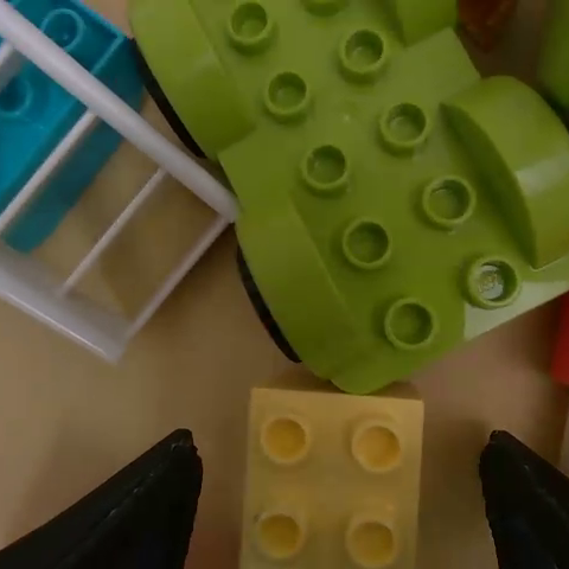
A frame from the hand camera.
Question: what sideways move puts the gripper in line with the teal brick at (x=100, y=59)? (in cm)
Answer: left 5.1 cm

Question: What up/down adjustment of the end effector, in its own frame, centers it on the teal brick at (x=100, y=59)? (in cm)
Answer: up 7.4 cm

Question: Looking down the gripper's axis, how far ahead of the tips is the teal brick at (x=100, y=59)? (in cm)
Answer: 3.9 cm

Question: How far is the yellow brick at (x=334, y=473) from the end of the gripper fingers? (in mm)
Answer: 8 mm

